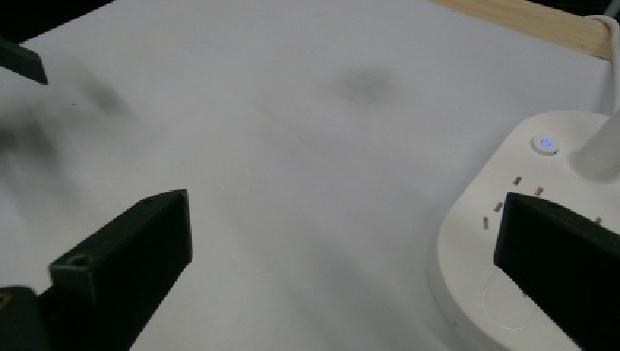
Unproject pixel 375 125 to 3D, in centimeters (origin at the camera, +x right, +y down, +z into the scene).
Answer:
(5.7, -4.4, 27.7)

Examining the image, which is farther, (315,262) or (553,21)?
(553,21)

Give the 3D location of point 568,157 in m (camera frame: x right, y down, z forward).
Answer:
(0.166, -0.012, 0.202)

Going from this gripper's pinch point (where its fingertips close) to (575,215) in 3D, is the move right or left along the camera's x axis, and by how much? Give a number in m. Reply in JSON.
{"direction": "right", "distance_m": 0.055}

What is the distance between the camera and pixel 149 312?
7.2 centimetres

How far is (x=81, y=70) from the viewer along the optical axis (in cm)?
38.9

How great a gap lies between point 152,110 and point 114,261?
30.7 centimetres

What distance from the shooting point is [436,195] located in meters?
0.231

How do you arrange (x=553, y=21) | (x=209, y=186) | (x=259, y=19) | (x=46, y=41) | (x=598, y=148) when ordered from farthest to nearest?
(x=46, y=41) > (x=259, y=19) > (x=553, y=21) > (x=209, y=186) > (x=598, y=148)

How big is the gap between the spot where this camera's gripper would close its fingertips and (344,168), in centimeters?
14.5

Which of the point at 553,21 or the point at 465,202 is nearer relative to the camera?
the point at 465,202

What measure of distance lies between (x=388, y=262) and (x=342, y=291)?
0.117 feet

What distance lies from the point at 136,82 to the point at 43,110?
108 millimetres

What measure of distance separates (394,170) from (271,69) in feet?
0.583

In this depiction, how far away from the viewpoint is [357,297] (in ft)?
0.657

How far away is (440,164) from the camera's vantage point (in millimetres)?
245

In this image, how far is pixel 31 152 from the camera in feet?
1.043

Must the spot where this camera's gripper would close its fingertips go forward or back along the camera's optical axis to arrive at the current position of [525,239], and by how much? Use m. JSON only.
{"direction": "back", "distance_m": 0.032}

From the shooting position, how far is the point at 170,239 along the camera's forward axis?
81 mm

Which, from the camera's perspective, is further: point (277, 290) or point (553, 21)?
point (553, 21)

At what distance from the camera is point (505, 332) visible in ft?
0.502

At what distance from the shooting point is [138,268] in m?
0.068

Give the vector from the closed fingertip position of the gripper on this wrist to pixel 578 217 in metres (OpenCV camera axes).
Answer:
(0.054, 0.003, -0.038)

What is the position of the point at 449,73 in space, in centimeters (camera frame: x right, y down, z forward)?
(13.2, -9.6, 29.9)

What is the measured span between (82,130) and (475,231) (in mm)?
369

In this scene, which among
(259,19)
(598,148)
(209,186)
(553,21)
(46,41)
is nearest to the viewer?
(598,148)

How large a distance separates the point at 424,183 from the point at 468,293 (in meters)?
0.092
